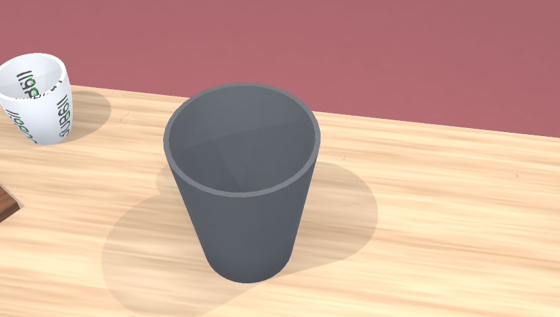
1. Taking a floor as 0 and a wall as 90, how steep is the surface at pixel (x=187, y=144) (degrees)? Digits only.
83
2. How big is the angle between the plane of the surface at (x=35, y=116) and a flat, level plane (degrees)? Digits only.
84
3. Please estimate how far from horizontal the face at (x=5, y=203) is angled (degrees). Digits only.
1
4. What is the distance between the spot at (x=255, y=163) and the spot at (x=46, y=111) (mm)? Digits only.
161
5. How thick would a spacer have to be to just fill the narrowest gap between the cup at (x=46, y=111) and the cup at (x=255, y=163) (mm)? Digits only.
130
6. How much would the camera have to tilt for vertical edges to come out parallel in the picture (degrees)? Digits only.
49
